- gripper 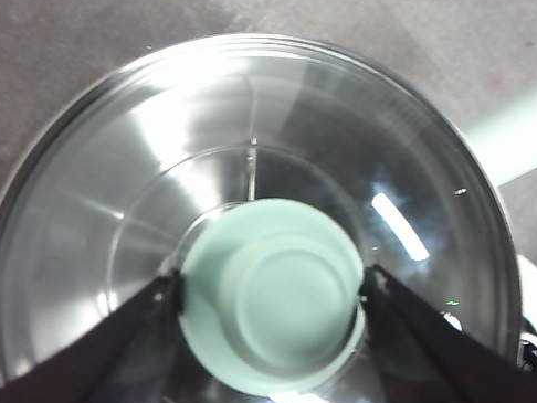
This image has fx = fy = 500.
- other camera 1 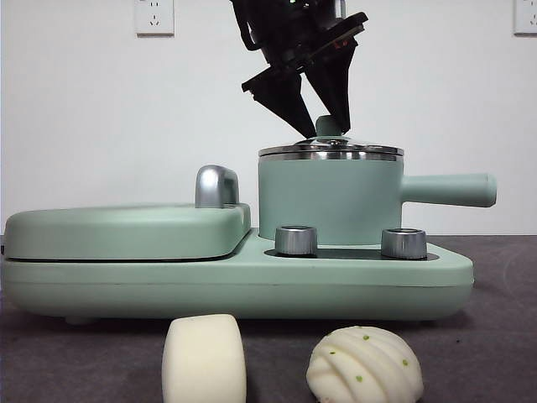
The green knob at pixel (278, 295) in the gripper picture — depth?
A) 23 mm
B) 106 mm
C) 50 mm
B)
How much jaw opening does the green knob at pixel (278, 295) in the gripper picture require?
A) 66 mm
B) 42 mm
B)
